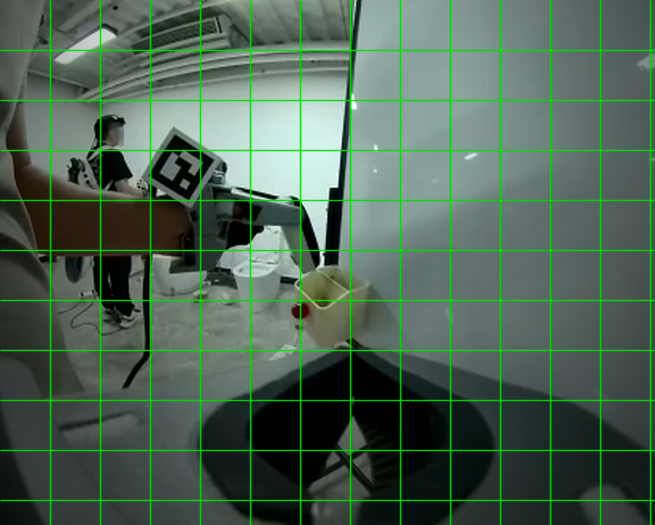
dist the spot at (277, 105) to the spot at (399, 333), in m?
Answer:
About 2.85 meters, straight-line.
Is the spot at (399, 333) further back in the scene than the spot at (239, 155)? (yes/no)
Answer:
No.
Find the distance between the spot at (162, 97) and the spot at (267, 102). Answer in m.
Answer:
~1.66 meters
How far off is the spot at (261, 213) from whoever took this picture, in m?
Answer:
Somewhere near 0.29 meters.
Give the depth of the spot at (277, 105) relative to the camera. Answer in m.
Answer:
Its depth is about 2.39 meters.
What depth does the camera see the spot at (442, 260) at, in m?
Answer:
0.30 meters.
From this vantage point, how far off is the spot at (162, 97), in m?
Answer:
2.55 meters.
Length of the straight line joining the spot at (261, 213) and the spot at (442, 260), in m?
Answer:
It comes to 0.24 meters.
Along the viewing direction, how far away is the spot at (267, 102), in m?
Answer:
Its depth is about 2.39 meters.
